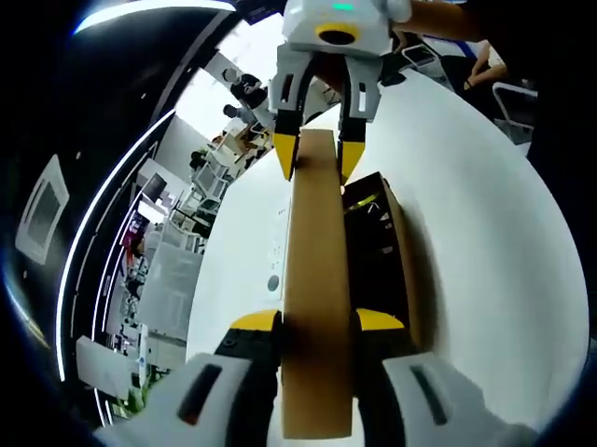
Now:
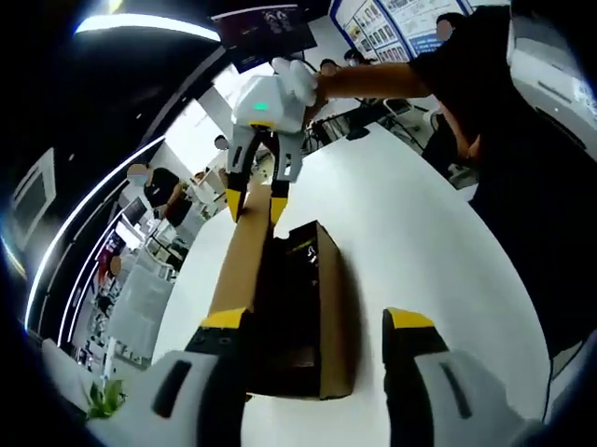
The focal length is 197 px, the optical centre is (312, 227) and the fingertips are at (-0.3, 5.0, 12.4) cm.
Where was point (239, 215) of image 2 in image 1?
[293, 169]
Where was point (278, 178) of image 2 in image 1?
[351, 115]
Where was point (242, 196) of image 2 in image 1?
[297, 143]
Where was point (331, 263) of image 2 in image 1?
[400, 223]
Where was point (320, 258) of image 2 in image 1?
[393, 217]
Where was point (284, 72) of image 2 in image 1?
out of view
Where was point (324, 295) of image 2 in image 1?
[403, 262]
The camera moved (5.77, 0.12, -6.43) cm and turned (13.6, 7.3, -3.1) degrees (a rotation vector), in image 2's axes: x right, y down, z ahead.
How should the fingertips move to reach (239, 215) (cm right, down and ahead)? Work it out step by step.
Same point in image 1: (293, 169)
Lens distortion: too large to triangulate
Depth by eye: about 25.6 cm
Right of the camera: about -10.0 cm
Down from the camera: about -1.6 cm
From the fingertips = (right, down, depth) - fingertips = (-10.0, -1.6, 25.6) - (-0.3, 5.0, 12.4) = (-9.7, -6.6, 13.2) cm
Would the fingertips close on that exact spot? no
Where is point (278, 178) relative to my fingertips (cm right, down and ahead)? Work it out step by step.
Same point in image 1: (351, 115)
Lens distortion: too large to triangulate
Depth by eye: about 23.5 cm
Right of the camera: about -4.2 cm
Down from the camera: about -6.0 cm
From the fingertips = (right, down, depth) - fingertips = (-4.2, -6.0, 23.5) - (-0.3, 5.0, 12.4) = (-3.9, -11.0, 11.1) cm
Would the fingertips close on that exact spot? no
